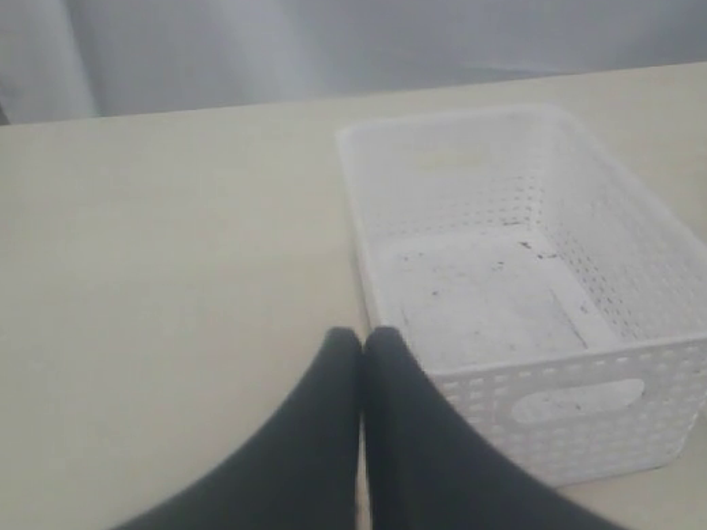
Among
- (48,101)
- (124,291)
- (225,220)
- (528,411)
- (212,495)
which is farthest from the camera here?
(48,101)

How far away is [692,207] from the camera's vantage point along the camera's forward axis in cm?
47.6

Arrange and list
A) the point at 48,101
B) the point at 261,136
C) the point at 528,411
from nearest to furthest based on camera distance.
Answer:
1. the point at 528,411
2. the point at 261,136
3. the point at 48,101

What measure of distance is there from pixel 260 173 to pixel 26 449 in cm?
28.0

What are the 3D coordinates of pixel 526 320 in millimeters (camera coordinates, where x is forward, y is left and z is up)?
(389, -100, -32)

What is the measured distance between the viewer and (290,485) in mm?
68

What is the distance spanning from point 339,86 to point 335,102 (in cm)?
29.5

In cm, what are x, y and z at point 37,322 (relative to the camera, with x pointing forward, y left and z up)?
(41.6, 19.1, -3.4)

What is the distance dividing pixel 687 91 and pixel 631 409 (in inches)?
18.75

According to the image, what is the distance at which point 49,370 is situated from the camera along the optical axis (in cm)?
38.3

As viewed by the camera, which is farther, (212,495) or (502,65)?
(502,65)

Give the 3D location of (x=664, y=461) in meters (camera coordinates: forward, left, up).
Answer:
(0.309, -0.140, -0.088)

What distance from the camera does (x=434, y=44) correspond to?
36.60 inches

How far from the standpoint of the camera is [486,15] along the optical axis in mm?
913

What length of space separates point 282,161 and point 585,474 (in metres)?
0.359

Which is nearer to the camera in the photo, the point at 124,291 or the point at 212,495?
the point at 212,495

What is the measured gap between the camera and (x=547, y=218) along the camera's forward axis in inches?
17.49

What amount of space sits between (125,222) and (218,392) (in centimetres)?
19.2

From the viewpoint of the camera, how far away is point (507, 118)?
1.374 ft

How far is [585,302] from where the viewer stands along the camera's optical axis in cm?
39.5

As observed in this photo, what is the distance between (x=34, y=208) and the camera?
52.5 centimetres

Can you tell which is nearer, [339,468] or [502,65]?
[339,468]

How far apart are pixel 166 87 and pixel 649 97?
0.607 metres
